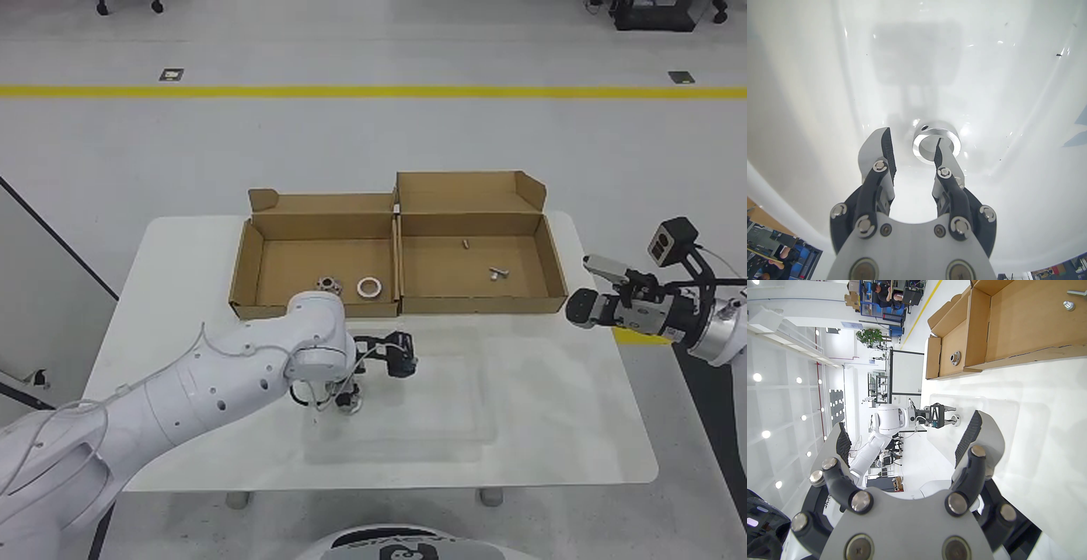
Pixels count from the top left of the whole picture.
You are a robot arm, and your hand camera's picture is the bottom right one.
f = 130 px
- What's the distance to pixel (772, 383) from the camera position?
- 344.8 cm
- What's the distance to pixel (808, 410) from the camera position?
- 503.9 cm
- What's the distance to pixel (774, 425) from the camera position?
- 355.2 cm
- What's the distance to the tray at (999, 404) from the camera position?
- 32.0 cm
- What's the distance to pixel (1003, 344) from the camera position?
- 30.2 cm
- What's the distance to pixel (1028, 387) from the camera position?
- 24.9 cm
